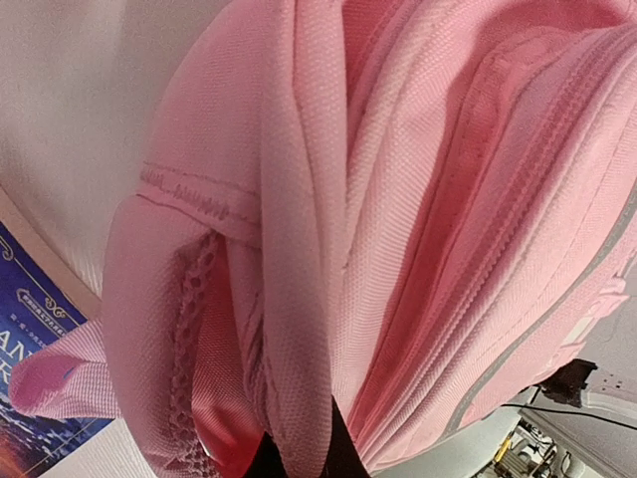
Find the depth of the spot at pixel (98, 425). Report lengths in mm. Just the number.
158
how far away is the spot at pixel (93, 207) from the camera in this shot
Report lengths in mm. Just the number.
156
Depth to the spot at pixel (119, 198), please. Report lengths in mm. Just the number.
163
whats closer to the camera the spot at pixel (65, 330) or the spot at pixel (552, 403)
spot at pixel (65, 330)
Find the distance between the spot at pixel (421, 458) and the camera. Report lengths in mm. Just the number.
477
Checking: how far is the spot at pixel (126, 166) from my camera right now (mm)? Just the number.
159
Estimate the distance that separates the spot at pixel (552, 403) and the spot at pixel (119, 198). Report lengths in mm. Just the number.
972
